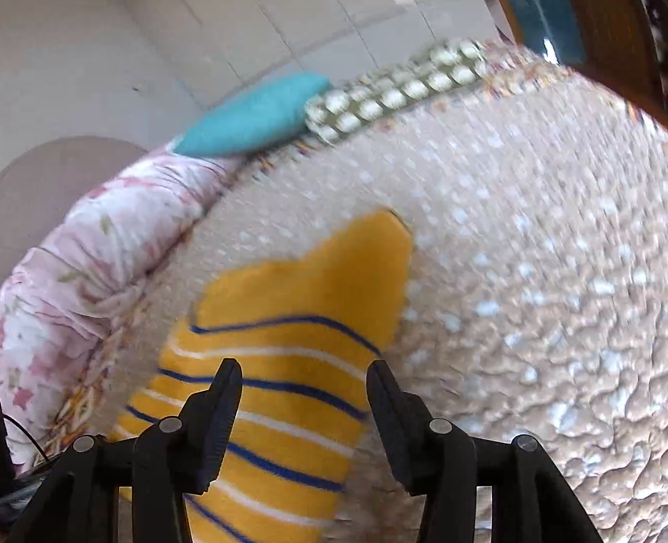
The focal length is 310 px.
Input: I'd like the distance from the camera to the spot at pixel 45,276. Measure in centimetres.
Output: 37.9 centimetres
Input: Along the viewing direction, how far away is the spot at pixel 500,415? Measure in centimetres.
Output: 15.0 centimetres
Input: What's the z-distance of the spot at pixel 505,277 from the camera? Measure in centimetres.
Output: 21.5 centimetres
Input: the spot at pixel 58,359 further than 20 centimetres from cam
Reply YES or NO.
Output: YES
